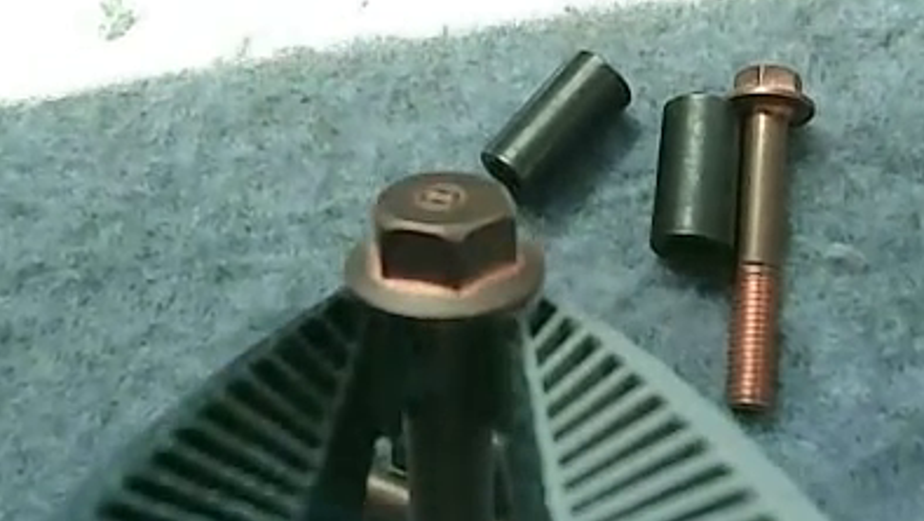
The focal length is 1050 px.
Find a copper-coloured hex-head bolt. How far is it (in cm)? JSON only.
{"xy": [768, 95], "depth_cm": 23.2}
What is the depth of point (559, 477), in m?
0.087
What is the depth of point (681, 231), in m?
0.222
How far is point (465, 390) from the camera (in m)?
0.109
